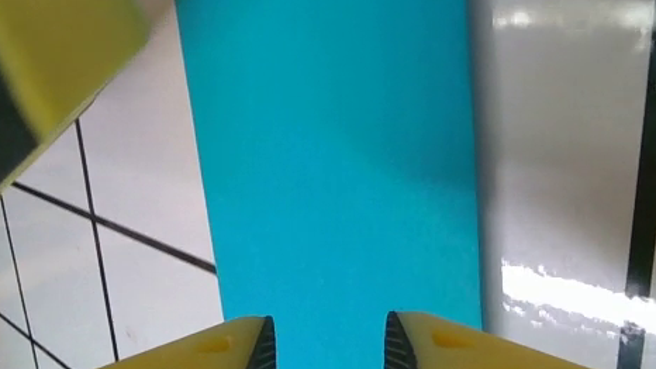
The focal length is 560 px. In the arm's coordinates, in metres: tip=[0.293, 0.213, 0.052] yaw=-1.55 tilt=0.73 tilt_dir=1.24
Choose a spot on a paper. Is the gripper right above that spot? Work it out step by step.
Paper: at (321, 75)
Spot straight below the gripper: (450, 255)
Offset right in the image ≈ -0.034 m
Offset up in the image ≈ 0.039 m
Image right, in the arm's axes = (cos(yaw), sin(yaw)) = (cos(-1.55), sin(-1.55)) = (0.021, -1.000)
Image up, in the arm's axes = (-sin(yaw), cos(yaw)) = (1.000, 0.021)
Move = offset right × image right + offset up × image up = -0.034 × (0.021, -1.000) + 0.039 × (1.000, 0.021) = (0.038, 0.035) m
New position = tip + move = (0.293, 0.213) + (0.038, 0.035) = (0.331, 0.248) m
Length of the move = √(0.038² + 0.035²) = 0.052 m
Lined up (within 0.02 m)? 0.052 ≥ 0.02, so no
